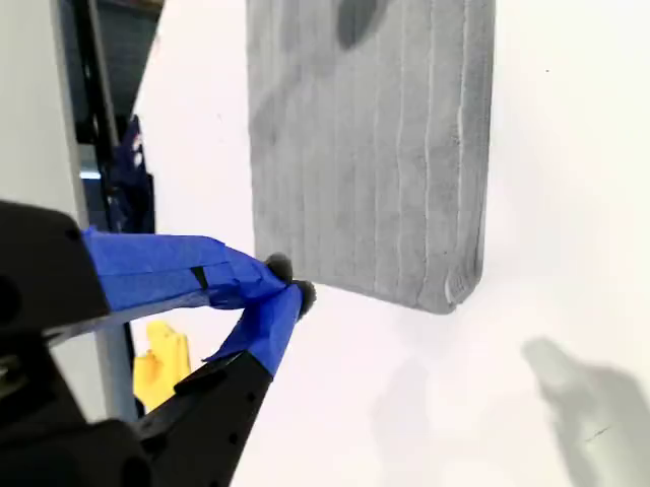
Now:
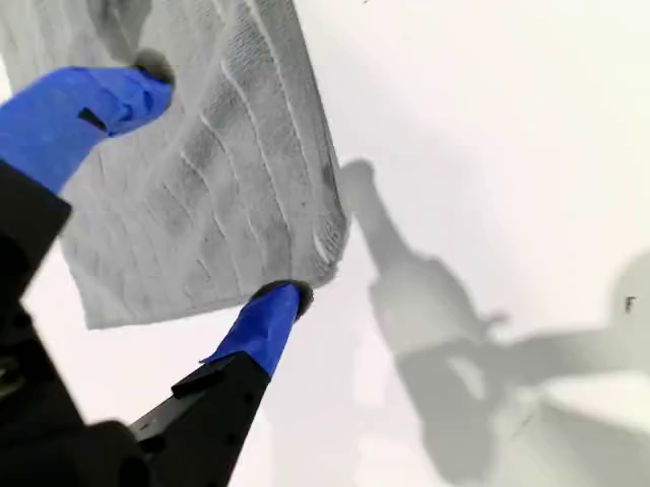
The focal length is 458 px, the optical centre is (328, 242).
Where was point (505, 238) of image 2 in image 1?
[617, 282]
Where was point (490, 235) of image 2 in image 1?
[604, 277]
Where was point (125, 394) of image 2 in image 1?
hidden
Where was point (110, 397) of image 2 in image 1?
hidden
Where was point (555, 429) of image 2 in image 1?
[623, 448]
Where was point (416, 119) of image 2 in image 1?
[562, 170]
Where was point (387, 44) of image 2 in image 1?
[551, 106]
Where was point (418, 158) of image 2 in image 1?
[556, 201]
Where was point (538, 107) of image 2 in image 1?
out of view
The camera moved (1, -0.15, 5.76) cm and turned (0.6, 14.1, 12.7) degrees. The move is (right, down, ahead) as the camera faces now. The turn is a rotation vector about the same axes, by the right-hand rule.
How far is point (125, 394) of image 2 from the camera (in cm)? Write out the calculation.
In image 1: hidden, so can't triangulate
Depth ≈ 30.8 cm
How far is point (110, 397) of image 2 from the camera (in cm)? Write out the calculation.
In image 1: hidden, so can't triangulate
Depth ≈ 31.9 cm
